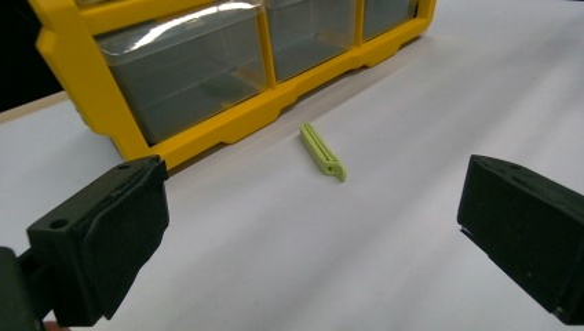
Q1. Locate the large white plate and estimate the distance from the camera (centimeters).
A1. I can't find the large white plate in this picture.

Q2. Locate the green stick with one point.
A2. (x=321, y=151)

